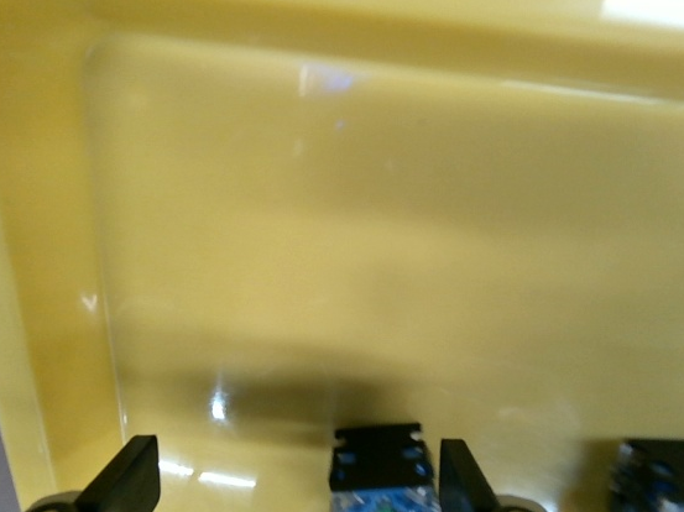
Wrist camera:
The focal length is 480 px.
From where the fingers are now, what move reaches the black-bodied button located at 381,485? Give all three directions. Answer in a sentence. Travel 0.025 meters to the right, 0.006 meters down and 0.012 meters back.
lateral delta fingertips to the yellow tray located at 307,224
Tell me briefly. Best guess: 0.002 meters to the right.
In image space from the wrist cam, does the gripper go up or down toward the yellow tray located at 307,224? Answer in a sentence. It's up.
